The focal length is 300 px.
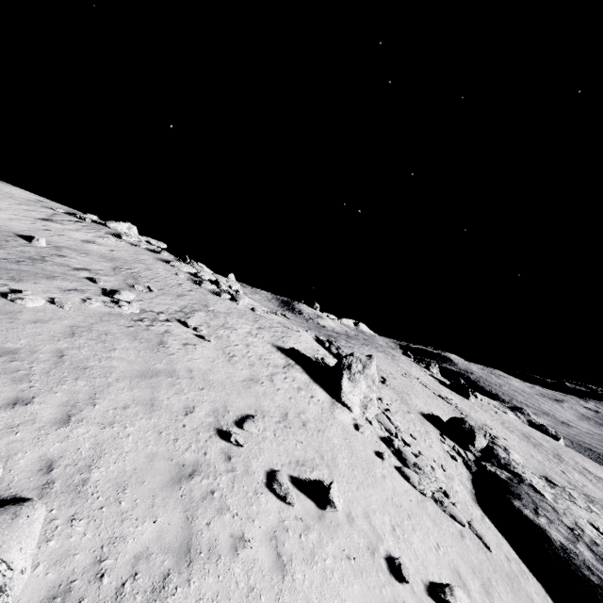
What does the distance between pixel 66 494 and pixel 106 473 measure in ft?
2.66

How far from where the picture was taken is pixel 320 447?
38.9ft

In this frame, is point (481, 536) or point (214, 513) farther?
point (481, 536)

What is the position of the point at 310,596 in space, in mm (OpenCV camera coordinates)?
(188, 6196, 6324)

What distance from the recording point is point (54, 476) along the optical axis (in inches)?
232

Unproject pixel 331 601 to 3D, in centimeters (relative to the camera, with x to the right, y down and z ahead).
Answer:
(64, 645, 648)

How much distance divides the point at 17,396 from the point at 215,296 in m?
15.2

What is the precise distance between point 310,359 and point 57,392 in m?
14.1

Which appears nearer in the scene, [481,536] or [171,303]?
[481,536]

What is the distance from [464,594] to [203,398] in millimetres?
9877

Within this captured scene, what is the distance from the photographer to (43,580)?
14.7ft

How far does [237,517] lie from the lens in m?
7.09

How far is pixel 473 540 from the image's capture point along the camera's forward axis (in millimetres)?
12516

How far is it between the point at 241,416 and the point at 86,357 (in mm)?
5402

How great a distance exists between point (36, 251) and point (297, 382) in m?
14.9

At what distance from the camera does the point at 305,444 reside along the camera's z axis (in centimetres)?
1145

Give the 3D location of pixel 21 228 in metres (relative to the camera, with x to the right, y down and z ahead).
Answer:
(-15.72, -4.09, 16.91)

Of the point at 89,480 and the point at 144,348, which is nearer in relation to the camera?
the point at 89,480

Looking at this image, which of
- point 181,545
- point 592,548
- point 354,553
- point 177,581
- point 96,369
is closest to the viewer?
point 177,581

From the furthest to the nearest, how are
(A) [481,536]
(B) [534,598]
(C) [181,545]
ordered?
(A) [481,536], (B) [534,598], (C) [181,545]

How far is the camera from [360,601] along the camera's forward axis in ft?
22.6

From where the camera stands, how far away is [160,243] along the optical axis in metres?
26.8

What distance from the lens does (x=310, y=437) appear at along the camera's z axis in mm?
12055
